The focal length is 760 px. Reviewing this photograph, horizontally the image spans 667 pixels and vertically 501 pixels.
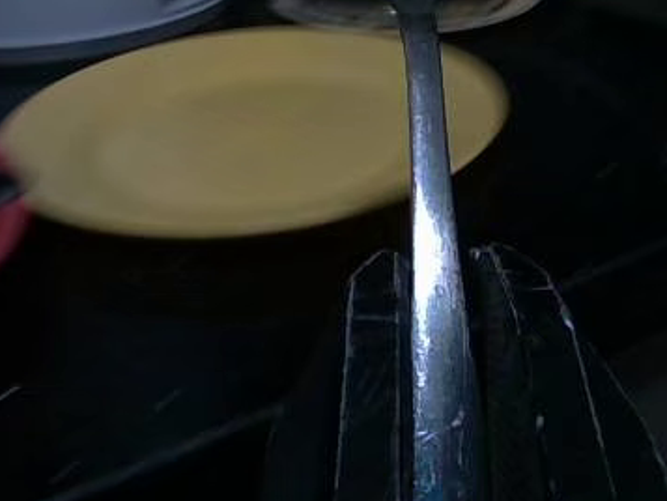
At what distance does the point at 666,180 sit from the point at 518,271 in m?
0.23

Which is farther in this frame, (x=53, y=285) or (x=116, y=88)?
(x=116, y=88)

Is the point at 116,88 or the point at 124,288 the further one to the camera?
the point at 116,88

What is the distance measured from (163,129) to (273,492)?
0.998ft

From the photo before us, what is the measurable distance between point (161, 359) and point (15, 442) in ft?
0.14

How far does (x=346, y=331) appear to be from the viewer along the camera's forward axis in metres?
0.08

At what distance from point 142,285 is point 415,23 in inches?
6.21

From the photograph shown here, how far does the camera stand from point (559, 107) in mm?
360

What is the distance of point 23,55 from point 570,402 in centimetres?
46.9

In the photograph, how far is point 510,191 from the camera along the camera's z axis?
0.29 meters

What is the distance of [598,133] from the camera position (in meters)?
0.33

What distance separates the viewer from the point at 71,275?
264 millimetres

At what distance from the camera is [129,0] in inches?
18.45

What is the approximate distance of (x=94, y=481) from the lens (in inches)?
7.75

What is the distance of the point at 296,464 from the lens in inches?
2.77

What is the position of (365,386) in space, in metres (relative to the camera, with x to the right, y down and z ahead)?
(0.003, 0.013, 0.076)

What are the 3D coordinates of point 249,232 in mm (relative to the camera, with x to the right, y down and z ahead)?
(-28, -7, 255)

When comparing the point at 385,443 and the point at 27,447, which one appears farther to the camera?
the point at 27,447

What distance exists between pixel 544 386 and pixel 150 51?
38.1 cm

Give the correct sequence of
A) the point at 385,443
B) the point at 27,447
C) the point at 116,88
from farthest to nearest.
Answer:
the point at 116,88 → the point at 27,447 → the point at 385,443

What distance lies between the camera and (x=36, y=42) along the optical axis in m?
0.47

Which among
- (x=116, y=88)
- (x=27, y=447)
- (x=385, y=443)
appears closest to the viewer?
(x=385, y=443)

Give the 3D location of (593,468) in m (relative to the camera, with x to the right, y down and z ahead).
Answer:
(0.023, 0.019, 0.067)
